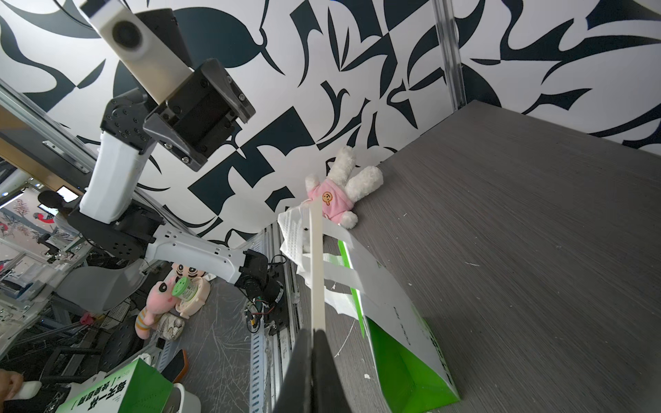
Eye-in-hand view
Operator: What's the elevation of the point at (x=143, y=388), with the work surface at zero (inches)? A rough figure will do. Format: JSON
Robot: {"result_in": 6}
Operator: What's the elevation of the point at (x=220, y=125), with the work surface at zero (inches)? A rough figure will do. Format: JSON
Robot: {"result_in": 17}
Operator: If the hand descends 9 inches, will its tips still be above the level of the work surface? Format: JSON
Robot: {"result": true}
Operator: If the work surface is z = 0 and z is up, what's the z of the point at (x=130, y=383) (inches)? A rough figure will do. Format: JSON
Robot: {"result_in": 7}
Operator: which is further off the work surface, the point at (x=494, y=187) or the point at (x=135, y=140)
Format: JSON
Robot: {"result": "point at (x=135, y=140)"}
